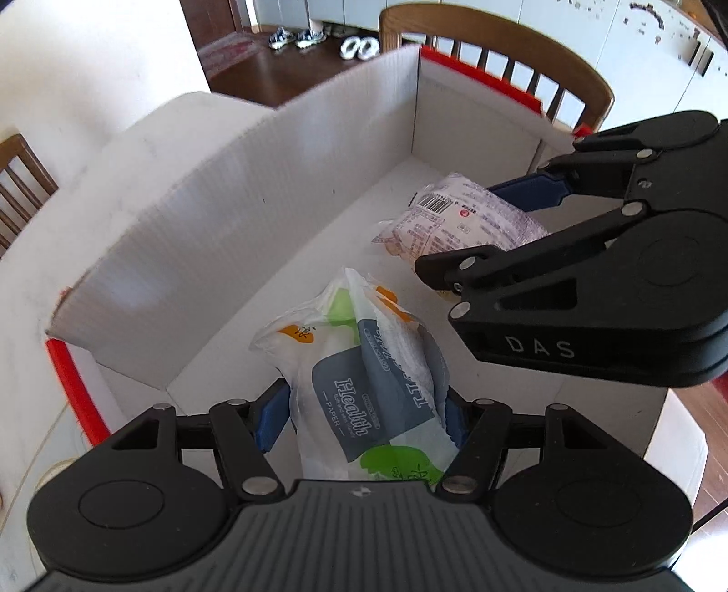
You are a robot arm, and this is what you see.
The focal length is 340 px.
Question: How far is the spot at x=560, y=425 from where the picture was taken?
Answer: 78 mm.

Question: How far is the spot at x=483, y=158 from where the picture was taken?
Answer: 222 mm.

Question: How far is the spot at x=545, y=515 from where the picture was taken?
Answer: 45 mm.

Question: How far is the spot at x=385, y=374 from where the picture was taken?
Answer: 115 mm.

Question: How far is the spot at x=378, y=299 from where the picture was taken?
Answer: 138 mm.

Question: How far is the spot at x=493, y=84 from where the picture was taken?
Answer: 166 mm.

